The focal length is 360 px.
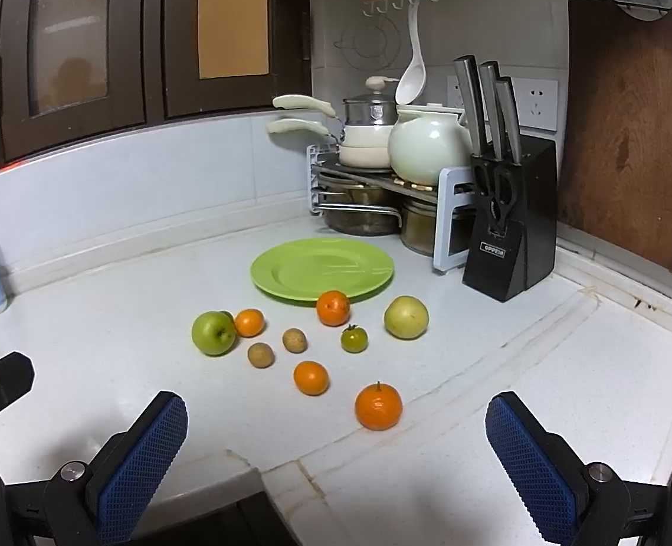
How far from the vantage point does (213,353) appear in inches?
15.21

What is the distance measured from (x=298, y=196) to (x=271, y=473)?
67.7 cm

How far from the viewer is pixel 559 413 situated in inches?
11.51

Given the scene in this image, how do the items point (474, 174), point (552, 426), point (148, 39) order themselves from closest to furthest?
point (552, 426) < point (474, 174) < point (148, 39)

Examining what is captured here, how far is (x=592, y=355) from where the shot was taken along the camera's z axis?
0.36 metres

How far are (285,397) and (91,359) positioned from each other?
0.875 ft

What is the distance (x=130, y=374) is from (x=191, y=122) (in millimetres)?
539

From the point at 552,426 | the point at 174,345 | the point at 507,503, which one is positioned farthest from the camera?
the point at 174,345

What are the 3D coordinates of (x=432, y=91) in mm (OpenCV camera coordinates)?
(209, -399, 707)

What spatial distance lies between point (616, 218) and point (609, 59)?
247 mm

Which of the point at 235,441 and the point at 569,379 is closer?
the point at 235,441

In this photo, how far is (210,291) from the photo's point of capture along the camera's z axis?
535 millimetres

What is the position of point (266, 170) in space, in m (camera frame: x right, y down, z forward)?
(-0.156, -0.229, 0.784)

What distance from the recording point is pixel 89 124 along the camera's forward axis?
0.58 meters

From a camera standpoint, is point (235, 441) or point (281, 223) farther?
point (281, 223)

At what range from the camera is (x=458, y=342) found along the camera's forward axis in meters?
0.41

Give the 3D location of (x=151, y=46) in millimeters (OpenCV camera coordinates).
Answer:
(-391, -485, 590)

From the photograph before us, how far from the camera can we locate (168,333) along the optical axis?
1.430ft

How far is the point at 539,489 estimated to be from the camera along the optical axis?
6.9 centimetres

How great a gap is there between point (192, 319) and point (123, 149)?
0.40m

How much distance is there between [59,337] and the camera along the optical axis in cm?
41.6

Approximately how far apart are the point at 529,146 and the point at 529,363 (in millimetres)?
288

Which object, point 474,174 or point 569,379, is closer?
point 569,379
